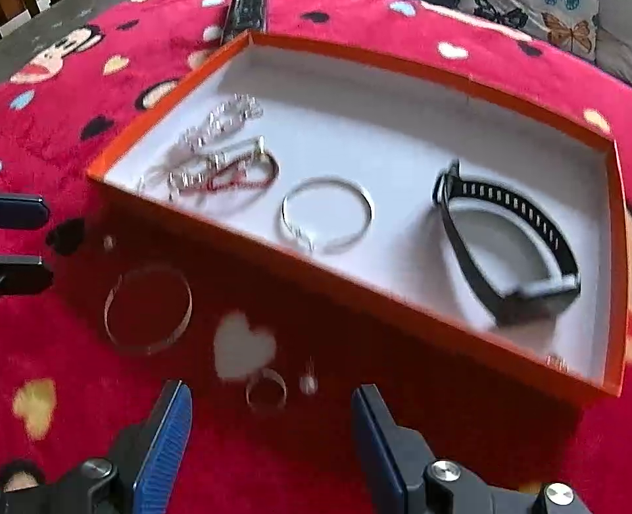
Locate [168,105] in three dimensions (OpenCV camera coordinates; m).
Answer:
(-0.100, -0.107, 0.254)

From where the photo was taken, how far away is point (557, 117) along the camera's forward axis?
0.24 metres

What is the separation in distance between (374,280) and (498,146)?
0.14 m

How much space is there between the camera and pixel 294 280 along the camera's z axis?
0.19m

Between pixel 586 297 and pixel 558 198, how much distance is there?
7.1cm

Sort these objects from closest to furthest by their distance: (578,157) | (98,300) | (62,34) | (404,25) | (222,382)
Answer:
(222,382), (98,300), (578,157), (404,25), (62,34)

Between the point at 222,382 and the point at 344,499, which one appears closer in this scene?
the point at 344,499

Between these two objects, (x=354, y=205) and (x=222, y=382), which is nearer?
(x=222, y=382)

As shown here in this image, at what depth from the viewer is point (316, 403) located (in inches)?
6.47

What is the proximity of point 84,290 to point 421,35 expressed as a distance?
377 millimetres

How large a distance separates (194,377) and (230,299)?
0.04 metres

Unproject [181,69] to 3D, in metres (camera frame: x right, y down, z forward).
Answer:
(-0.120, -0.178, 0.335)

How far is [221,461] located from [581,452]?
6.57 inches

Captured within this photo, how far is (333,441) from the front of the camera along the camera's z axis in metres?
0.15

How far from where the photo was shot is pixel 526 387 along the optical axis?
16.3cm

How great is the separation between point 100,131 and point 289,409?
0.27m

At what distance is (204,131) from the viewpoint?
26.6 cm

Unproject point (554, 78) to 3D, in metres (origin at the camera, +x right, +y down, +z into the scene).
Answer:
(0.242, -0.179, 0.324)

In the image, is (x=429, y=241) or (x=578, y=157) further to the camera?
(x=578, y=157)

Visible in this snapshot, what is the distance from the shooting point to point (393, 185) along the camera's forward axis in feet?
0.76

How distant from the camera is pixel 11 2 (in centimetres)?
262.6

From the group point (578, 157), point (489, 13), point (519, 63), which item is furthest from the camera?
point (489, 13)

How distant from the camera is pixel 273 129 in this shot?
26.3 centimetres
